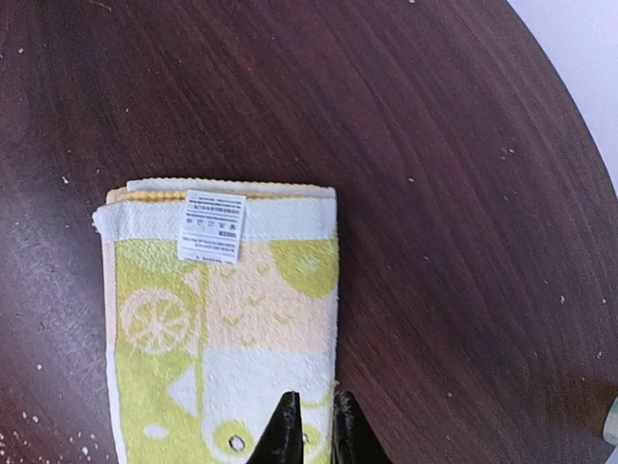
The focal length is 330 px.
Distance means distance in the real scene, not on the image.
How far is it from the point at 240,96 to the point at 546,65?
0.298m

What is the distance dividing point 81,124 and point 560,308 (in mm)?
385

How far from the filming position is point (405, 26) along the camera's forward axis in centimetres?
20.7

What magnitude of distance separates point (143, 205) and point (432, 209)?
0.168m

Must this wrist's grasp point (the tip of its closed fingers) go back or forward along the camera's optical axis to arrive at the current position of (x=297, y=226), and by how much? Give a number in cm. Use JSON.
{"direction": "forward", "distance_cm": 6.5}

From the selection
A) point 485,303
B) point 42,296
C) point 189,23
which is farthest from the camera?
point 485,303

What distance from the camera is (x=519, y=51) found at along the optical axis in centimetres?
23.5

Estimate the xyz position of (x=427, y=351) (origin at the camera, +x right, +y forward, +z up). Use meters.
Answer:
(0.073, 0.193, -0.078)

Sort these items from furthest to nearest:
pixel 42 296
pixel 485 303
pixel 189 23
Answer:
pixel 485 303 → pixel 189 23 → pixel 42 296

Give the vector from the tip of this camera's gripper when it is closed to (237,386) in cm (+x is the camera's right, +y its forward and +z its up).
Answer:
(-4.2, 6.4, -2.7)

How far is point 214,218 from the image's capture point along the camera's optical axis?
0.153 m

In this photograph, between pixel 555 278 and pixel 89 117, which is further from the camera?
pixel 555 278

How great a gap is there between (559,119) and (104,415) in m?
0.431

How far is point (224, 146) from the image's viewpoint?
0.175 m

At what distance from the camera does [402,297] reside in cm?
19.1

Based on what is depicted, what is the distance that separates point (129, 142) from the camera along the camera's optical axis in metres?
0.163

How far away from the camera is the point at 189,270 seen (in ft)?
0.506

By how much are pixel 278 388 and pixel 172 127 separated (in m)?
0.155

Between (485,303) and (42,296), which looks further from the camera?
(485,303)

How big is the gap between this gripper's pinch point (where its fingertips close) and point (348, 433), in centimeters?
2.7

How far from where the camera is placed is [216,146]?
0.174 meters

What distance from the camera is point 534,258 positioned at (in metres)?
0.218

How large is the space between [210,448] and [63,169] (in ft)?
0.602

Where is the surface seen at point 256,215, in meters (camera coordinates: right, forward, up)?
(-0.028, 0.156, 0.007)

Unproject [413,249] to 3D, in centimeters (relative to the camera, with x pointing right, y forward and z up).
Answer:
(6.1, 19.5, -1.2)

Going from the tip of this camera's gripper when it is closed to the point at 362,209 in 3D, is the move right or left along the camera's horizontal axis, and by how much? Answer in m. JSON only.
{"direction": "right", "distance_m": 0.027}

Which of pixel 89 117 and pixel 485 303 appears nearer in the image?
pixel 89 117
